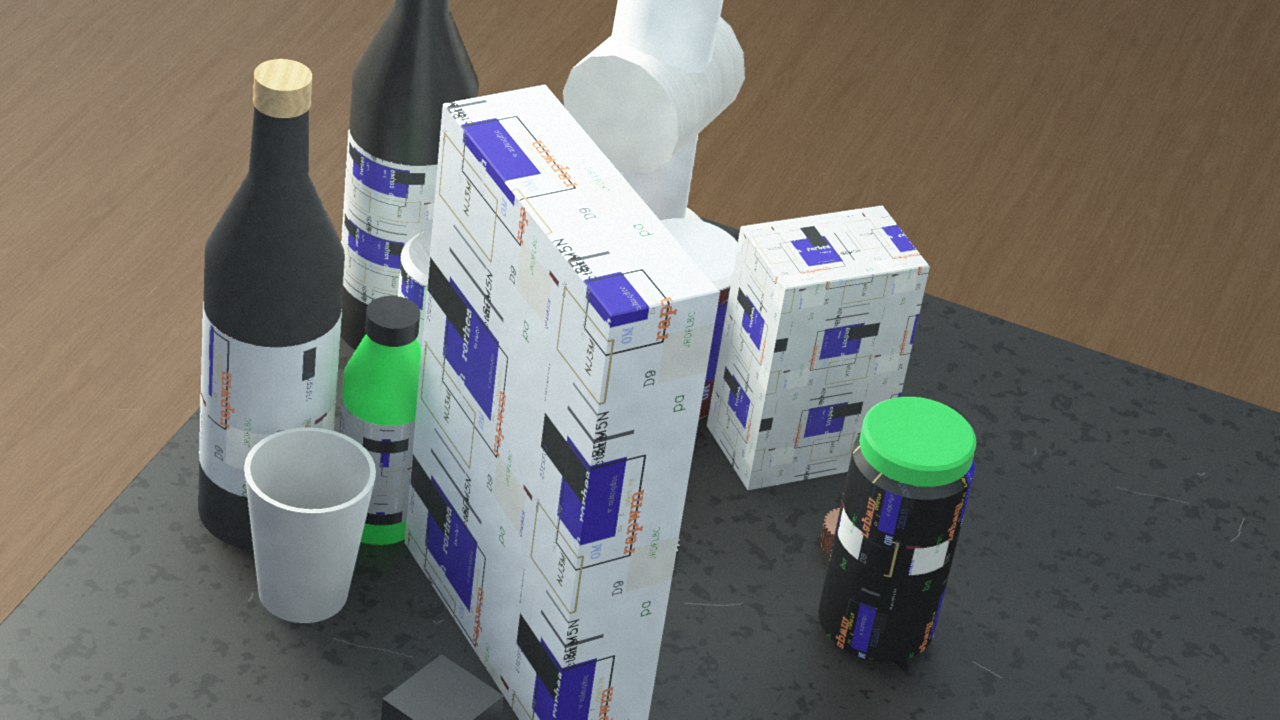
Let me know whether the box at 553,409 is farther from the camera than 340 cm. Format: JSON
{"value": false}
Give the depth of the bottle at 267,304 relative to the camera. (Unit: cm) Format: JSON
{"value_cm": 151}
Which of the two, the spot at 627,426 or the spot at 1180,557, is further from the camera? Format: JSON
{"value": "spot at 1180,557"}
Farther one, the jar at 897,529 or the spot at 102,424? Format: JSON
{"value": "spot at 102,424"}
How much distance separates the camera from the spot at 835,611? (Unit: cm) Format: JSON
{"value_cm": 160}
